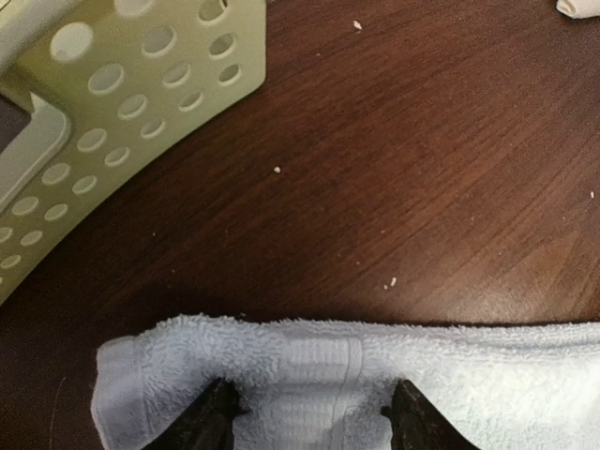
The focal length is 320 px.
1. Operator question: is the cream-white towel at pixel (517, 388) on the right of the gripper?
Yep
